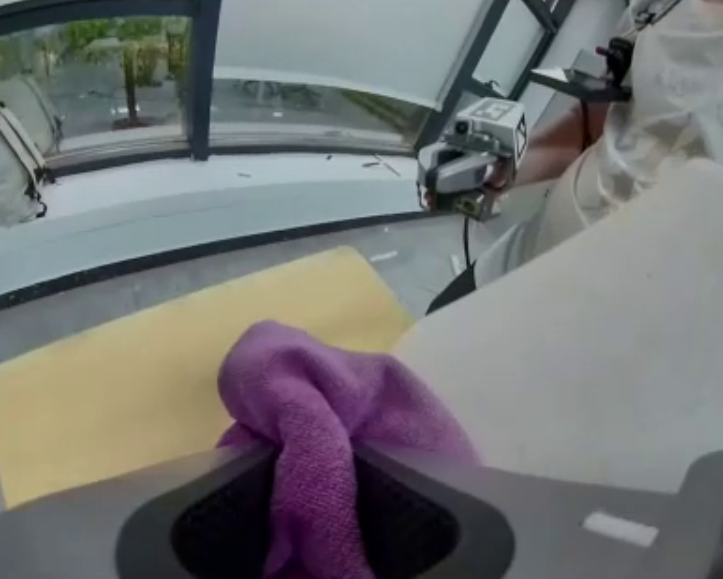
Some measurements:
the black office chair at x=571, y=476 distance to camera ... black office chair not visible
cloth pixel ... x=326, y=458
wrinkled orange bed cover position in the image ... not found
